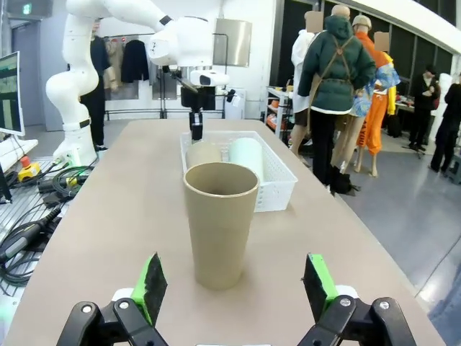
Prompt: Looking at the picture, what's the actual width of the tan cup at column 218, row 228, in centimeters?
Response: 7.2 cm

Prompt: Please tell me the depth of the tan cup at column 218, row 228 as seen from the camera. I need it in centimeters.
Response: 28.2 cm

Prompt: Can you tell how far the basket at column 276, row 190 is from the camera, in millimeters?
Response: 483 mm

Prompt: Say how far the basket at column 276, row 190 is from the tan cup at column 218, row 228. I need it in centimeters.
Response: 22.5 cm

